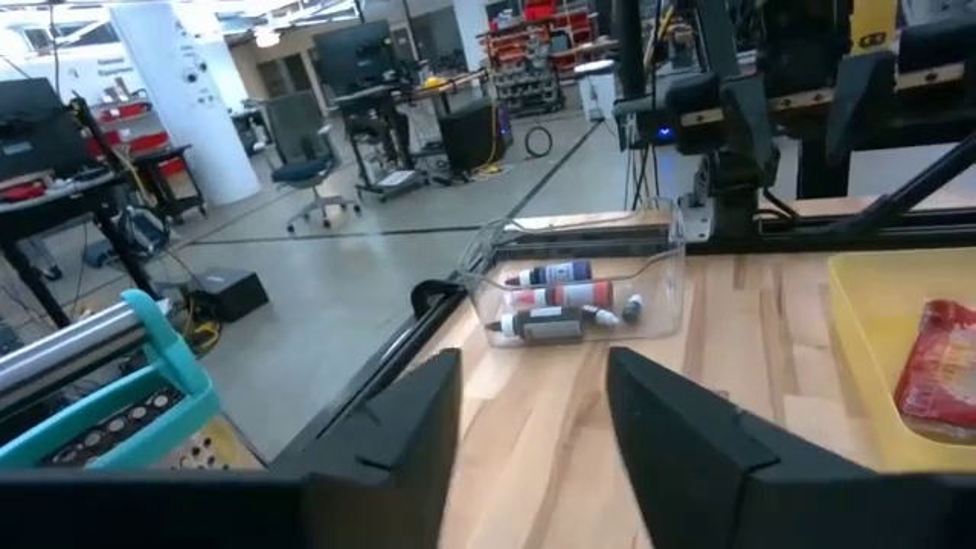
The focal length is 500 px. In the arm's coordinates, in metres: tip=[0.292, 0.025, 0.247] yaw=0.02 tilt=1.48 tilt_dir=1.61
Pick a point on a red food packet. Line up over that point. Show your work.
Red food packet: pixel (937, 383)
Where the gripper would land: below the picture
Error right in the picture ≈ 0.287 m
Error up in the picture ≈ 0.220 m
Picture right, in the arm's axes = (cos(yaw), sin(yaw)) = (cos(0.02), sin(0.02)) = (1.000, 0.020)
Picture up, in the arm's axes = (-sin(yaw), cos(yaw)) = (-0.020, 1.000)
Move = error right × picture right + error up × picture up = 0.287 × (1.000, 0.020) + 0.220 × (-0.020, 1.000) = (0.283, 0.226) m
Goal = tip + move = (0.292, 0.025) + (0.283, 0.226) = (0.575, 0.251) m
Distance to move = √(0.283² + 0.226²) = 0.362 m
Lined up before moving (within 0.02 m)? 0.362 ≥ 0.02, so no
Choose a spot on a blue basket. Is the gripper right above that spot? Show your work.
Blue basket: pixel (144, 449)
Where the gripper would land: below the picture
Error right in the picture ≈ -0.196 m
Error up in the picture ≈ 0.085 m
Picture right, in the arm's axes = (cos(yaw), sin(yaw)) = (cos(0.02), sin(0.02)) = (1.000, 0.020)
Picture up, in the arm's axes = (-sin(yaw), cos(yaw)) = (-0.020, 1.000)
Move = error right × picture right + error up × picture up = -0.196 × (1.000, 0.020) + 0.085 × (-0.020, 1.000) = (-0.198, 0.081) m
Goal = tip + move = (0.292, 0.025) + (-0.198, 0.081) = (0.094, 0.106) m
Distance to move = √((-0.198)² + 0.081²) = 0.214 m
Lined up (within 0.02 m)? 0.214 ≥ 0.02, so no
